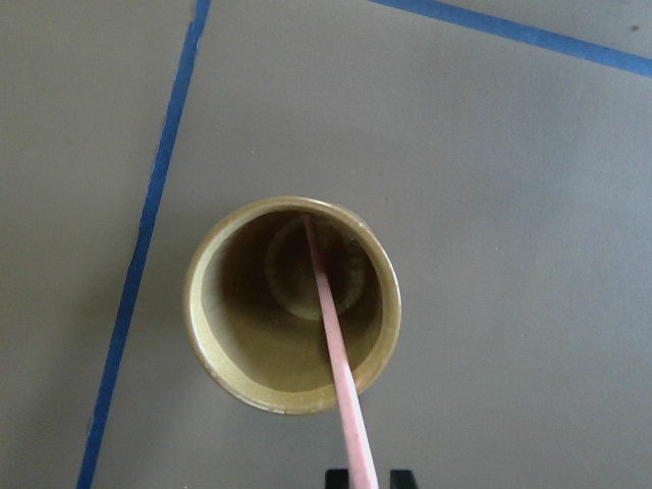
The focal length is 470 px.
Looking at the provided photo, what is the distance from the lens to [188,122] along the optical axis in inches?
11.91

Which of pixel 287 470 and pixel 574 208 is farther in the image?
pixel 287 470

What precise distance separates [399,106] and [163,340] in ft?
0.71

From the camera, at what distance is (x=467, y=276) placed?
0.30 m

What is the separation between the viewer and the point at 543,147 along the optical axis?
0.963 ft

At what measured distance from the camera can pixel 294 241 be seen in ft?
0.96

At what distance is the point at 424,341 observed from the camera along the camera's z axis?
0.31m

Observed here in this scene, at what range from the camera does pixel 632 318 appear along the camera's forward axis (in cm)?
29.8

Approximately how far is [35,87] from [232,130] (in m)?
0.13

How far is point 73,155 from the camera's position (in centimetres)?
30.8

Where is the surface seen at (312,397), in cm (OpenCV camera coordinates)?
(-0.6, 5.9, 18.0)

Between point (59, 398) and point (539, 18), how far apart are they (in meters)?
0.40

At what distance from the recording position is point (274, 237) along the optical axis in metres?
0.29

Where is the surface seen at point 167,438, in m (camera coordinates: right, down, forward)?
(-0.108, 0.133, 0.319)

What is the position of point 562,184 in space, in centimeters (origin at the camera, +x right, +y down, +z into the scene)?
(14.7, -3.6, 29.5)

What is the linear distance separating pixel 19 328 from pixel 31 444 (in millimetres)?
82

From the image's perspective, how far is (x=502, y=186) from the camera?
29.7cm

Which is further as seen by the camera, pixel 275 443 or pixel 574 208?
pixel 275 443

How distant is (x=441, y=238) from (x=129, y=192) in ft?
0.67

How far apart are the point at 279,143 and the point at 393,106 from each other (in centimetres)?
7.6
